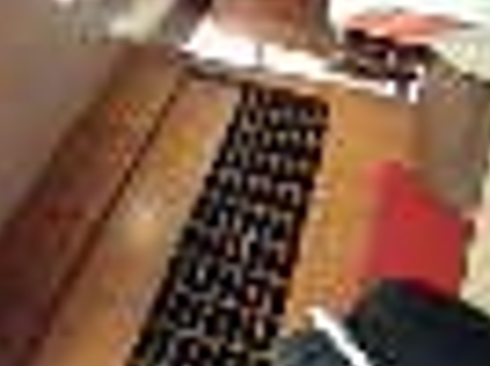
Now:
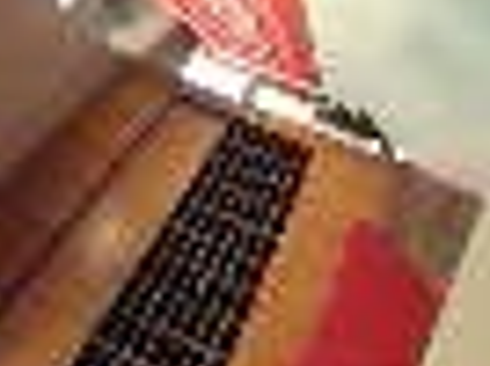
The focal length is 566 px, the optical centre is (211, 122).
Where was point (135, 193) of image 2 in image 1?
[165, 172]
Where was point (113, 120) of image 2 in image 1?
[131, 105]
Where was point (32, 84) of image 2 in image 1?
[48, 84]
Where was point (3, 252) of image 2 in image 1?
[49, 252]
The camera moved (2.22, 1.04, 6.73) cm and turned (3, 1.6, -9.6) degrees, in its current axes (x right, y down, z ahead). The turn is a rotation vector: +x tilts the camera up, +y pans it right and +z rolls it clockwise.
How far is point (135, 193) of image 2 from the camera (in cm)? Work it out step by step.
Same point in image 1: (165, 172)
Lens distortion: small
With the camera's turn undone = (165, 172) rotated by (-3, -1.6, 9.6) degrees = (139, 192)
Parallax in x = 139 - 135 = 4 px, too small to triangulate
Depth by eye ≈ 425.9 cm
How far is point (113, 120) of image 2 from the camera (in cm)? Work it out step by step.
Same point in image 1: (131, 105)
Lens distortion: small
With the camera's turn undone = (131, 105) rotated by (-3, -1.6, 9.6) degrees = (116, 120)
Parallax in x = 116 - 113 = 3 px, too small to triangulate
Depth by eye ≈ 475.4 cm
